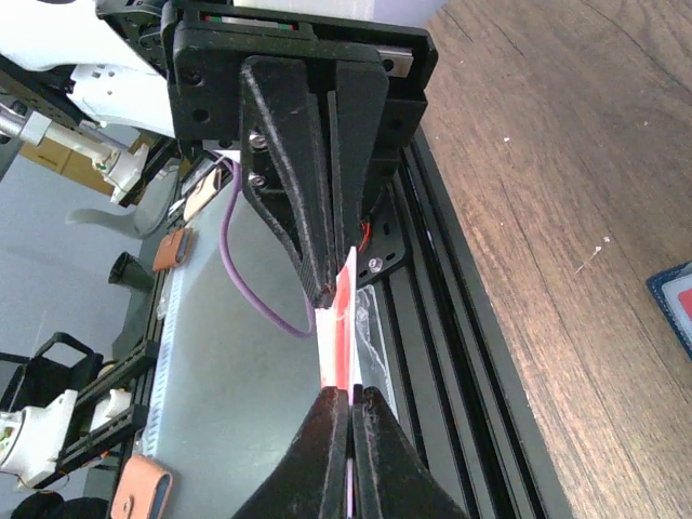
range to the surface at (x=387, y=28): 0.158 meters
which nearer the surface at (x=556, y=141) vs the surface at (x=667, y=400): The surface at (x=667, y=400)
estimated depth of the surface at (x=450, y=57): 0.489 meters
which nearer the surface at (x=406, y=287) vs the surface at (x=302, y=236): The surface at (x=302, y=236)
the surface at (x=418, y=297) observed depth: 0.382 meters
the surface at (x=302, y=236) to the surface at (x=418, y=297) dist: 0.264 meters
